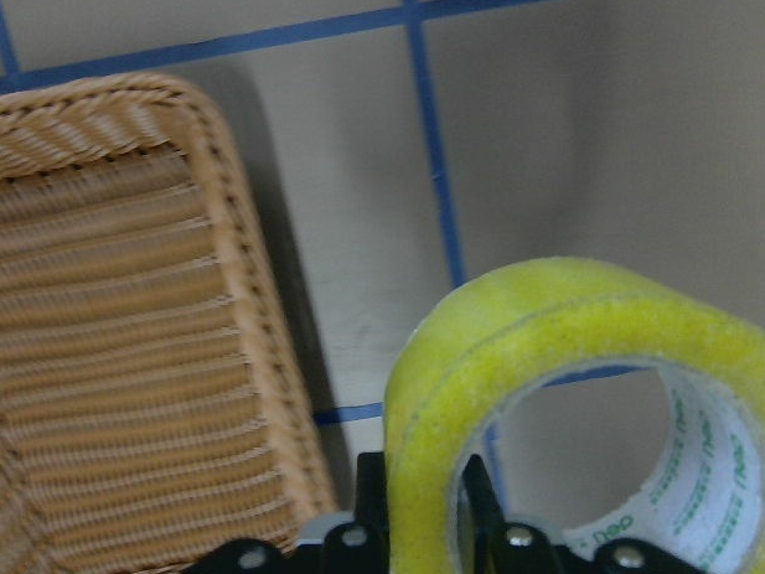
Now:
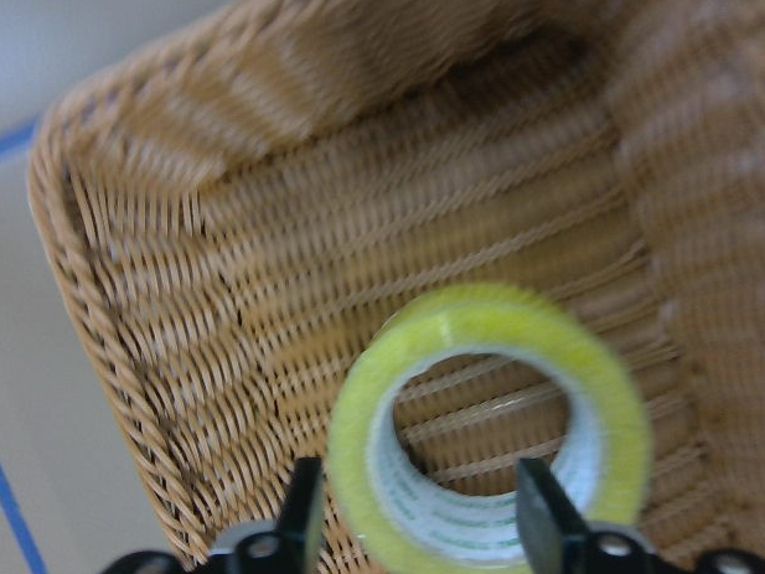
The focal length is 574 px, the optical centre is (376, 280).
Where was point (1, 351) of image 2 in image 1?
out of view
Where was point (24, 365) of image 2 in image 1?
out of view
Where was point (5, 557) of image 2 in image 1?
out of view
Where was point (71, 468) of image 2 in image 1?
out of view
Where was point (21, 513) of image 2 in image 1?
out of view
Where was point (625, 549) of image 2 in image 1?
on the gripper
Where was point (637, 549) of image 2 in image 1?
on the gripper
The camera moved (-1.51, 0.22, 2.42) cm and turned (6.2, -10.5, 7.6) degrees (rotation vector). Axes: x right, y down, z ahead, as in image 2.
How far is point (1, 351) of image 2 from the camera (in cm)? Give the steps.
Match in image 1: out of view, so can't triangulate
Estimated depth ≈ 31.3 cm
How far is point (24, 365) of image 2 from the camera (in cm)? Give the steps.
Match in image 1: out of view, so can't triangulate
Estimated depth ≈ 31.3 cm
